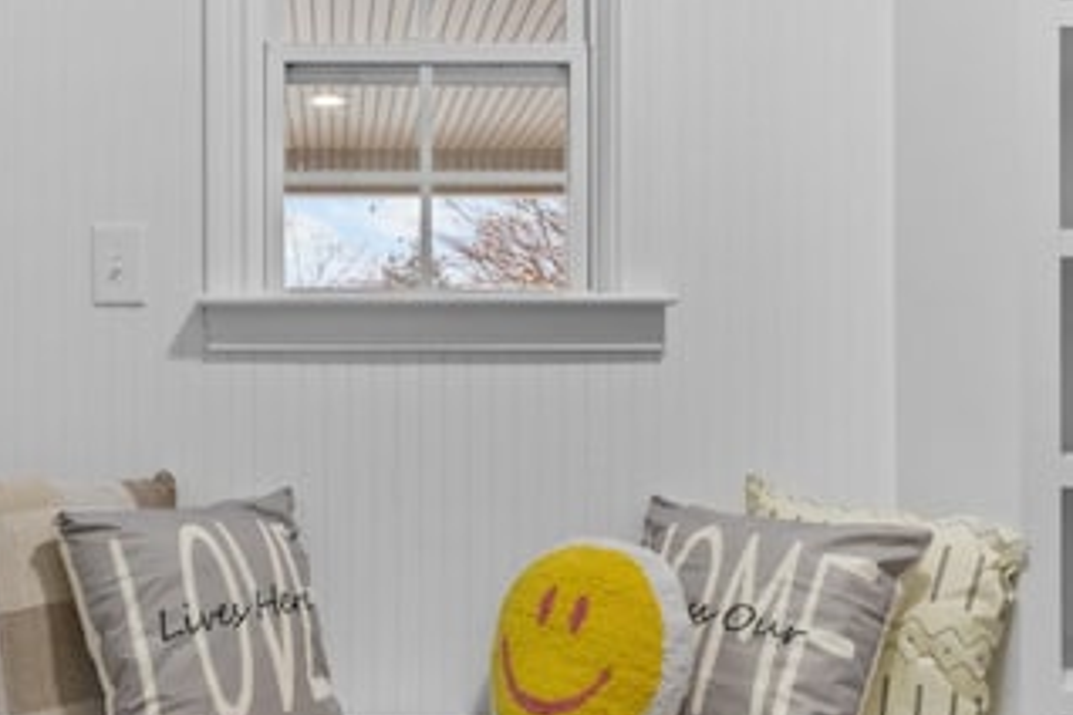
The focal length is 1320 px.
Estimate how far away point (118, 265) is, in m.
2.13
